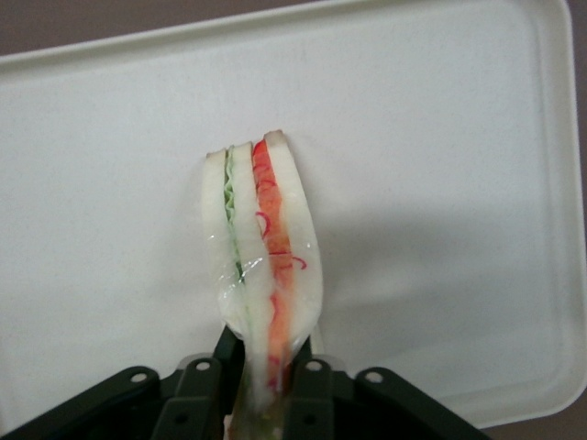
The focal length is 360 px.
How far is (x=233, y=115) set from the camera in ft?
0.668

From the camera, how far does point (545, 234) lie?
0.218 meters

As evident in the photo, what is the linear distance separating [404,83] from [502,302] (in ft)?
0.485

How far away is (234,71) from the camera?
7.89 inches

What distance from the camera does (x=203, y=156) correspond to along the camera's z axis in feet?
0.675

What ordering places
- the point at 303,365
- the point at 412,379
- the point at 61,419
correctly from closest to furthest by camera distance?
the point at 61,419 < the point at 303,365 < the point at 412,379

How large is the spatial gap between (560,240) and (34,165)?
0.318 metres

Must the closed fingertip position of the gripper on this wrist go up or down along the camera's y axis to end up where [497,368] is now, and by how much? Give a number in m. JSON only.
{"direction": "down", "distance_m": 0.040}

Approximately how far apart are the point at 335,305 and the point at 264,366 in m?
0.100

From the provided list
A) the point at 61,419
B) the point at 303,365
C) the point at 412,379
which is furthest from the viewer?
the point at 412,379

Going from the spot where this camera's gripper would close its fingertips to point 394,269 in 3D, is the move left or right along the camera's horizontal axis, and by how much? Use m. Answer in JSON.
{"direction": "right", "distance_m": 0.073}

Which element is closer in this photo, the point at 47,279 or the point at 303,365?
the point at 303,365

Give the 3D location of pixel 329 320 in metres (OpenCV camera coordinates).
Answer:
(0.021, 0.059, 0.221)

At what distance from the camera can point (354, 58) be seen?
7.94 inches

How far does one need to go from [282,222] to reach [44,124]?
0.159 metres

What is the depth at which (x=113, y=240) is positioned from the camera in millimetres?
211

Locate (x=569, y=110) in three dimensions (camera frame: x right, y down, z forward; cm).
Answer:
(16.0, -6.7, 20.8)

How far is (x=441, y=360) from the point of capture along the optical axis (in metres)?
0.227

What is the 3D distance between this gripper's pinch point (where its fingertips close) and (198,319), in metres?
0.074

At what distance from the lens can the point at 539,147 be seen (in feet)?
0.694

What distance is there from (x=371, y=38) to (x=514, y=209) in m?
0.133

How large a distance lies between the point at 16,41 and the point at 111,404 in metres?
0.208

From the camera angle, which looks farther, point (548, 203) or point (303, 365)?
point (548, 203)

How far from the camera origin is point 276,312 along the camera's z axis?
133mm

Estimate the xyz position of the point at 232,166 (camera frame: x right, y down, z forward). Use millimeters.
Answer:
(-28, -26, 158)

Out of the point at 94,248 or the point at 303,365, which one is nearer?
the point at 303,365

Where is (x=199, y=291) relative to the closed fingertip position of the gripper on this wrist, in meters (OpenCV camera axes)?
(-0.047, -0.011, 0.053)
